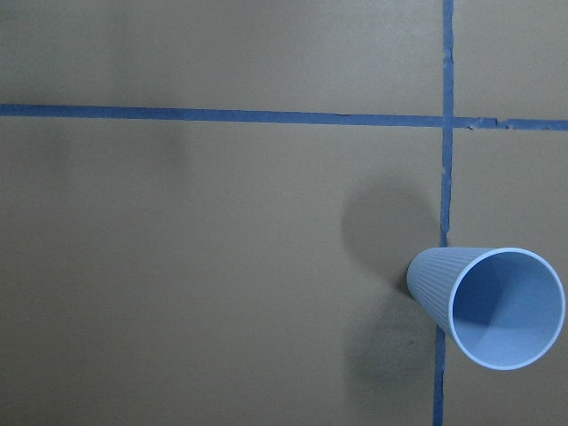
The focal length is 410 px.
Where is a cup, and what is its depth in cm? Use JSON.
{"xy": [495, 299], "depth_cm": 33.2}
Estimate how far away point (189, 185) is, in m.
0.36
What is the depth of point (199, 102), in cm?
35.6
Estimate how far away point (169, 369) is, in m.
0.36
